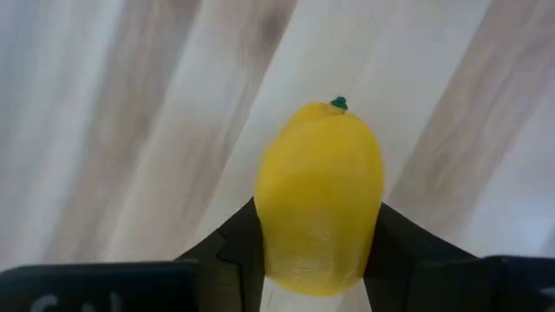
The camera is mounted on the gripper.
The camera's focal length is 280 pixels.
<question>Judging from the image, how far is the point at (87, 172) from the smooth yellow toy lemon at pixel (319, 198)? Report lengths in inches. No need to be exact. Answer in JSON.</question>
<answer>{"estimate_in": 6}</answer>
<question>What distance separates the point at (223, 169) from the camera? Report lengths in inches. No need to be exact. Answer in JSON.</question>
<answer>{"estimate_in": 6}</answer>
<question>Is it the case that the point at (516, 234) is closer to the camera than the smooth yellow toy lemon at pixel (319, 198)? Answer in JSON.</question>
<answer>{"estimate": false}</answer>
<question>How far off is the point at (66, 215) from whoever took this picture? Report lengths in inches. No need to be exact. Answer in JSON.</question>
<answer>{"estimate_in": 6}</answer>
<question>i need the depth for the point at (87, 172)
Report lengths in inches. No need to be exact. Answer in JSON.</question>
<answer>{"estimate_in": 6}</answer>
